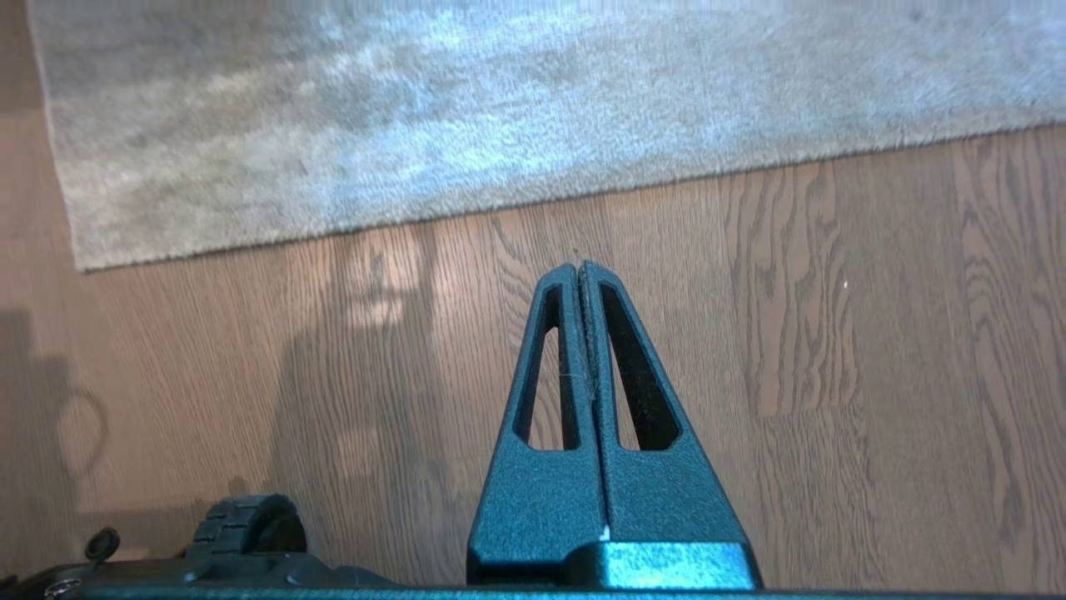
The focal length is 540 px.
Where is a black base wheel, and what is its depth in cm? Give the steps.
Pixel: (250, 523)
Opposite edges: (196, 529), (299, 522)
Size in the image = √((299 − 196)² + (529 − 522)²) = 103 px
True size ≈ 10.2 cm
Distance from the camera = focal length × true size / size in the image = 540 × 10.2 / 103 = 53.5 cm
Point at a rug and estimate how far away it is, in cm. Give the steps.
Pixel: (264, 122)
Opposite edges: (50, 135), (969, 135)
Size in the image = 969 − 50 = 919 px
True size ≈ 101.1 cm
Distance from the camera = focal length × true size / size in the image = 540 × 101.1 / 919 = 59.4 cm
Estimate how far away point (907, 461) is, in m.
0.584
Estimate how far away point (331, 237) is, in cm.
60.1
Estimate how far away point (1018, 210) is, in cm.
57.5
